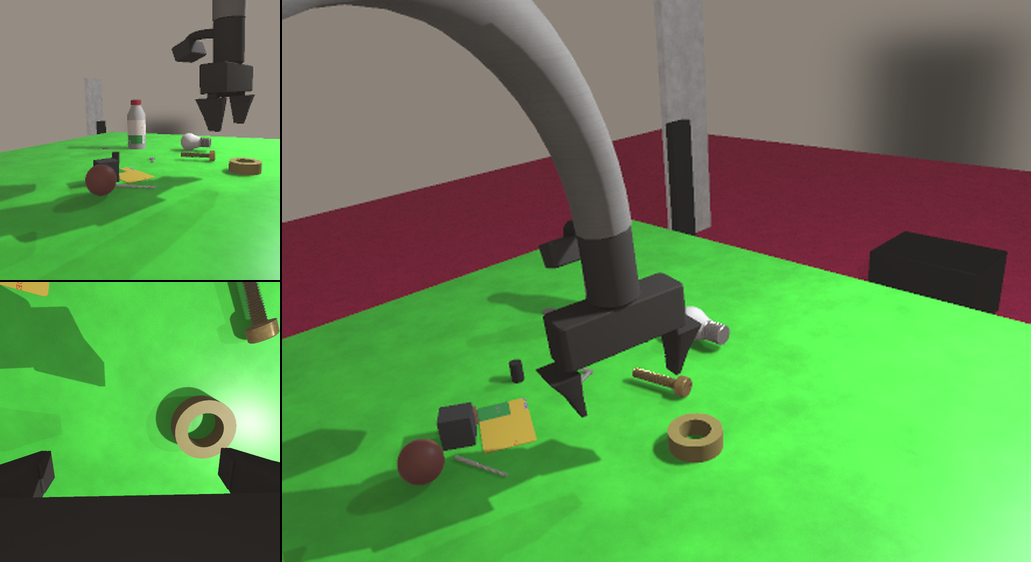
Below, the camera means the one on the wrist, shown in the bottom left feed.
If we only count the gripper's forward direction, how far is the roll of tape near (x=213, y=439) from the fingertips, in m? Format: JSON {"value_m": 0.077}
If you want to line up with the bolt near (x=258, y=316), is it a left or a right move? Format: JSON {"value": "right"}
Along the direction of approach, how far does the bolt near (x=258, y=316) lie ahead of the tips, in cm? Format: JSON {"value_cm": 7.5}
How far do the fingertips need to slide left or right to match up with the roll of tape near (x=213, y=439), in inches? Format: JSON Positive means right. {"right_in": 2.8}
